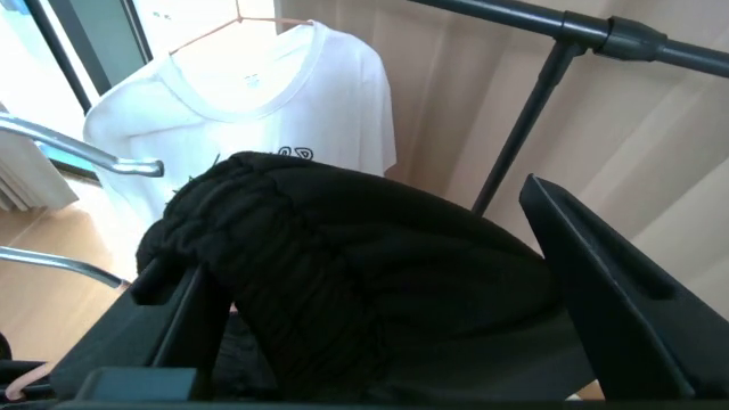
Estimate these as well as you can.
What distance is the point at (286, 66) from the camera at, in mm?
Roughly 525 millimeters
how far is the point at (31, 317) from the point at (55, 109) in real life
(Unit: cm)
Roughly 77.9 centimeters
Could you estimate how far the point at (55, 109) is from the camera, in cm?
Roughly 143.3 centimeters
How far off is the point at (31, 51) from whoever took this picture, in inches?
Roughly 48.3 inches
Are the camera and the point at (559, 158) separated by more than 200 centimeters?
No
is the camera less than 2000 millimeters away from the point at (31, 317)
Yes
